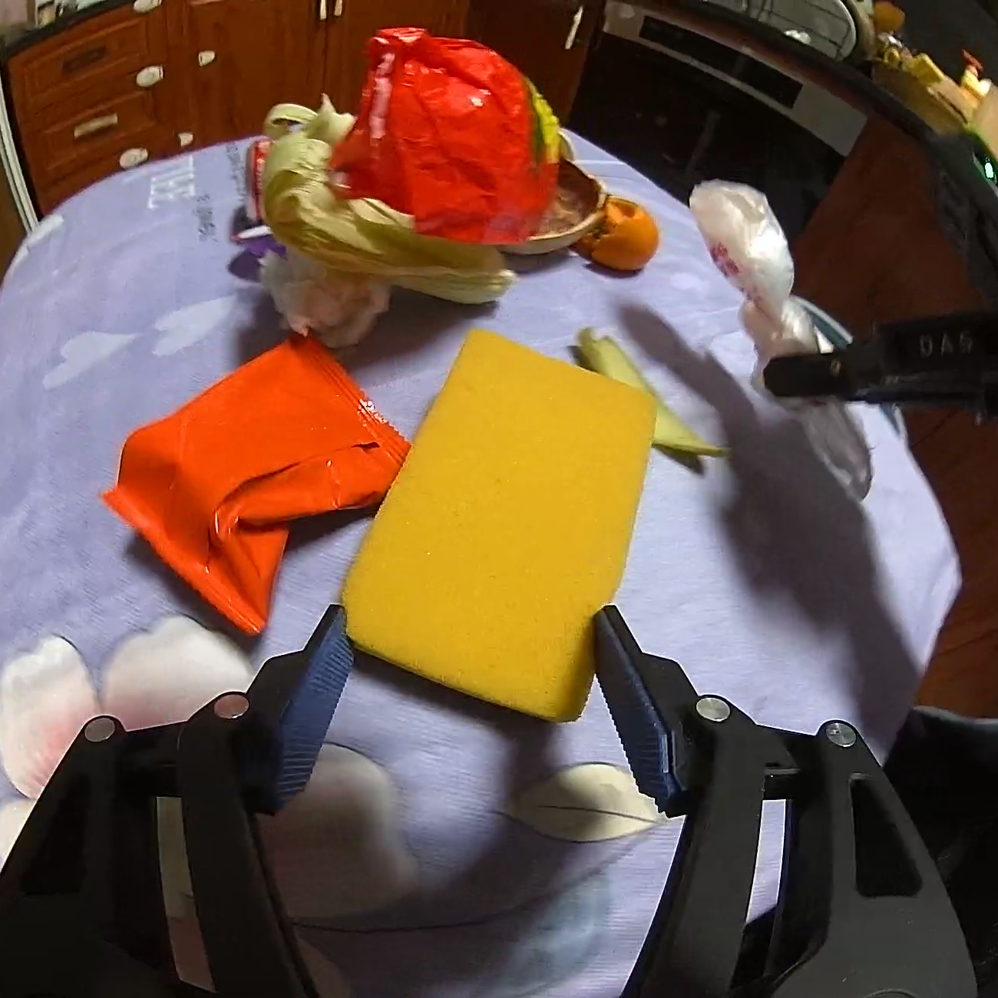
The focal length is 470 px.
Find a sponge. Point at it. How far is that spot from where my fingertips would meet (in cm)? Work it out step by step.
Where the fingertips would meet: pixel (467, 623), depth ≈ 13.1 cm
Sponge: pixel (506, 513), depth ≈ 13.4 cm
Forward = object depth − fingertip depth = 13.4 − 13.1 = 0.3 cm
Right of the fingertips ≈ 1.1 cm
Down from the fingertips ≈ -3.1 cm
Distance = √(forward² + right² + down²) = √(0.3² + 1.1² + (-3.1)²) = 3.3 cm
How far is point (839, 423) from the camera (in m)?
0.16
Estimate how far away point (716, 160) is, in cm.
138.2
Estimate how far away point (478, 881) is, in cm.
10.8
